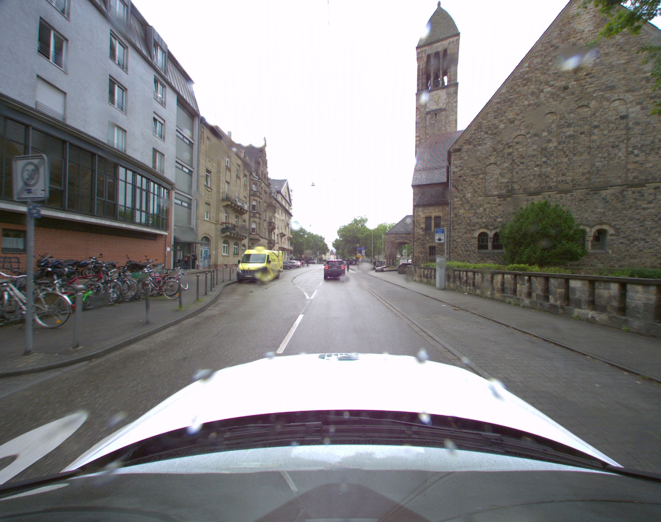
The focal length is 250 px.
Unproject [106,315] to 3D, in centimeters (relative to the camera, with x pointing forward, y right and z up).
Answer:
(613, -567, -137)

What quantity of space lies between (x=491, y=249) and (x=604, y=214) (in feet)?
22.6

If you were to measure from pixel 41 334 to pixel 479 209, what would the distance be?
23237 mm

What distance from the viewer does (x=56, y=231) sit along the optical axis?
40.7ft

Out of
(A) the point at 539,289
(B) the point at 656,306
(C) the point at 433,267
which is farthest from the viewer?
(C) the point at 433,267

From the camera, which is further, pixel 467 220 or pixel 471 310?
pixel 467 220

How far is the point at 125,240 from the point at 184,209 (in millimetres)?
8045

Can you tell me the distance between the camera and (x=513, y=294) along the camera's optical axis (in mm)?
8313

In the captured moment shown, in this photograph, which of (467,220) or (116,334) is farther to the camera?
(467,220)

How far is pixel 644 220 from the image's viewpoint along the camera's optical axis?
1583 centimetres

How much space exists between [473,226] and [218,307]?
19291mm

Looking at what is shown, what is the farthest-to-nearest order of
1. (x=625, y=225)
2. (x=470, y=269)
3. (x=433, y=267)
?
(x=625, y=225), (x=433, y=267), (x=470, y=269)

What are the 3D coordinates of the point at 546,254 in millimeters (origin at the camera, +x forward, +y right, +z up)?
(15518, 13267, 306)

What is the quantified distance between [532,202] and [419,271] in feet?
29.9

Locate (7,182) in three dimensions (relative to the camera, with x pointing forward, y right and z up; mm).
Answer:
(3606, -4783, 1113)

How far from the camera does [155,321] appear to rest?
5789mm

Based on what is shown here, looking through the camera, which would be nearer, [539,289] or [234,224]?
[539,289]

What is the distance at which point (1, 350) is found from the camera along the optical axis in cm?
383

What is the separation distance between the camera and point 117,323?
5.59 metres

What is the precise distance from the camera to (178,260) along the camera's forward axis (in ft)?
74.0

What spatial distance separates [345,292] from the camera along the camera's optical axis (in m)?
11.6

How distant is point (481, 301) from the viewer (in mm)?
8690

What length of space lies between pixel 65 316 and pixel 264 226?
4541cm
